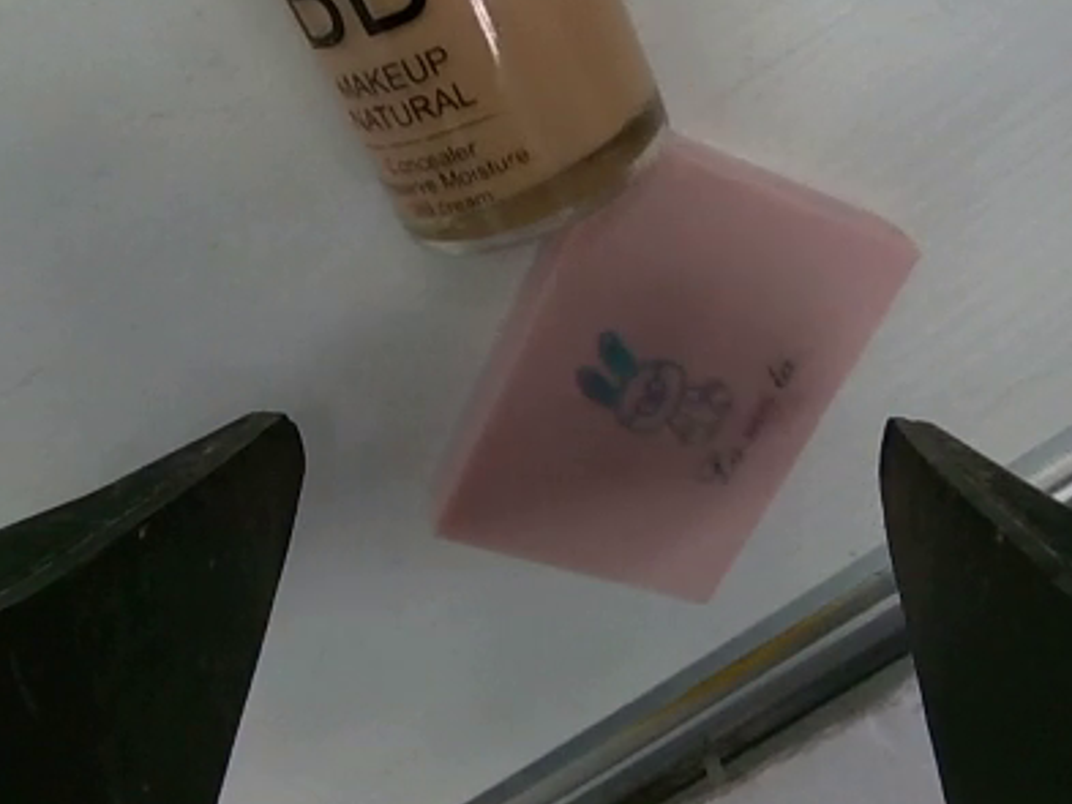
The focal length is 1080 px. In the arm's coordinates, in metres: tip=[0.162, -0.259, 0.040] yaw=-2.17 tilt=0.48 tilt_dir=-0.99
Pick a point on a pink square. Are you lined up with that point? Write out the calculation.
Pink square: pixel (683, 339)
Where the gripper would land: (568, 387)
Gap right in the picture: about 0.017 m
Gap up in the picture: about 0.007 m
Picture right, in the arm's axes = (cos(yaw), sin(yaw)) = (cos(-2.17), sin(-2.17)) = (-0.564, -0.826)
Picture up, in the arm's axes = (-sin(yaw), cos(yaw)) = (0.826, -0.564)
Move = gap right * picture right + gap up * picture up = 0.017 * (-0.564, -0.826) + 0.007 * (0.826, -0.564) = (-0.004, -0.018) m
Target = tip + move = (0.162, -0.259) + (-0.004, -0.018) = (0.158, -0.277) m
Length of the move = sqrt((-0.004)^2 + (-0.018)^2) = 0.018 m
Lined up (within 0.02 m)? 0.018 < 0.02, so yes
